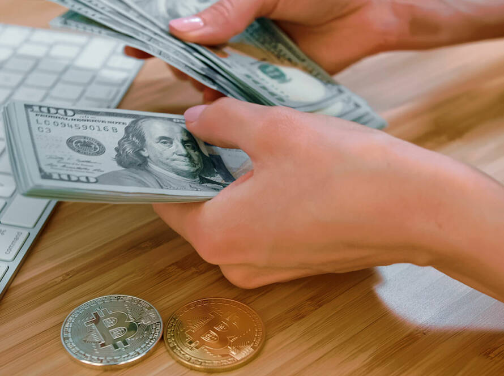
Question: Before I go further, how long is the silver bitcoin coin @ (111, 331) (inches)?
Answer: 1.6 in.

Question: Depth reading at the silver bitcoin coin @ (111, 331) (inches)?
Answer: 12.4 in.

